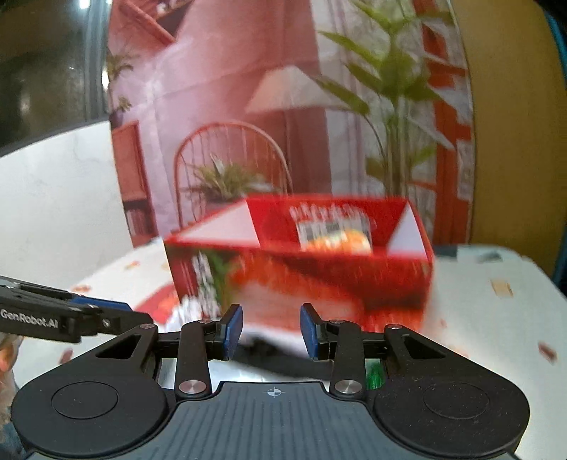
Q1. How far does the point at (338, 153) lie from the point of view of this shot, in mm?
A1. 652 mm.

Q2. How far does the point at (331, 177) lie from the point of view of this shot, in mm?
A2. 683 mm.

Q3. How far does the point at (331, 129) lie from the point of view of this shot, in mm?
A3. 631 mm.

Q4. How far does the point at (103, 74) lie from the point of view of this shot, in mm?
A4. 1008 mm.

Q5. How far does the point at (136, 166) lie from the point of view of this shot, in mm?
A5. 913 mm.

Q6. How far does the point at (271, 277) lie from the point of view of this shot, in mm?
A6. 273 mm.

